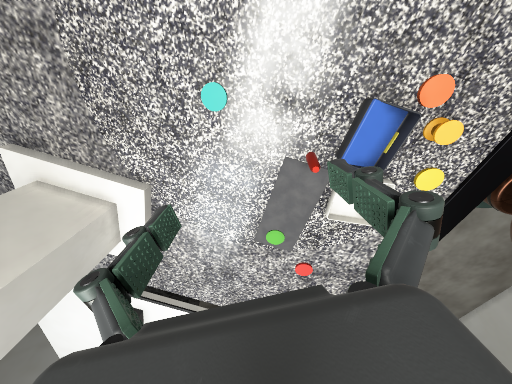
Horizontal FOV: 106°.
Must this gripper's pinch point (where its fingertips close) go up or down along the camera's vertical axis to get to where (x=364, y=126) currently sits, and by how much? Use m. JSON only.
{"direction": "up", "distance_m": 0.156}

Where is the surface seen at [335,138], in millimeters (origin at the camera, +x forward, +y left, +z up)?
(522, -214, 144)

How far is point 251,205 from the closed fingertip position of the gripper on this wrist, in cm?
49.3

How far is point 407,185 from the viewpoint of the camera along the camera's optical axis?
0.563 meters

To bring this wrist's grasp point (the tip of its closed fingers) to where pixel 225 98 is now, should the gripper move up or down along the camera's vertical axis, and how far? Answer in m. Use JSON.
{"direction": "up", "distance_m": 0.243}

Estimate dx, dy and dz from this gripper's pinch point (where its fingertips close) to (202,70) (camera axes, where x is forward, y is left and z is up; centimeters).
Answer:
(31.0, 12.8, 30.5)

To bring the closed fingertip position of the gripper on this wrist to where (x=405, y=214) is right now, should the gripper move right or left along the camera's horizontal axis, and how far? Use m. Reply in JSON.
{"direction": "right", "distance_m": 0.069}

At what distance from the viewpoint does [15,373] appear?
2.785m

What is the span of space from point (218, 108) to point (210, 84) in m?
0.057

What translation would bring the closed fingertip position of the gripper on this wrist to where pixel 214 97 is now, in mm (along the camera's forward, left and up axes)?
(328, 102, 246)

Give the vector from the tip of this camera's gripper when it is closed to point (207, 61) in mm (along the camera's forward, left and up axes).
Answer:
(299, 112, 320)

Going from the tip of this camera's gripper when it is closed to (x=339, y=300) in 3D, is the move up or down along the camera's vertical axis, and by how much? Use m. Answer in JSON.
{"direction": "down", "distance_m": 0.020}

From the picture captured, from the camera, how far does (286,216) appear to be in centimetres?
66.0

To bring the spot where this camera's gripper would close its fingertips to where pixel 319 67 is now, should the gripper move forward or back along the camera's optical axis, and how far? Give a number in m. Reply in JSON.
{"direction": "forward", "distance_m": 0.279}

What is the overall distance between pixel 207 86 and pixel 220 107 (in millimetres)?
56

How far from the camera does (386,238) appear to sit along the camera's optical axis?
0.074 meters

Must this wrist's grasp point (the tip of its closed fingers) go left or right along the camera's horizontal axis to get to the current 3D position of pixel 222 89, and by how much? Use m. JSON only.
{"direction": "left", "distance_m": 0.079}

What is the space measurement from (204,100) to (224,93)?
57 mm

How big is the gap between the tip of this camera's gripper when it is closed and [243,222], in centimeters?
54.4

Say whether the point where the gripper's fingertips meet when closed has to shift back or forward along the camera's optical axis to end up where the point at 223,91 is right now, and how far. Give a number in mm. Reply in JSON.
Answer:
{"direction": "forward", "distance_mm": 319}
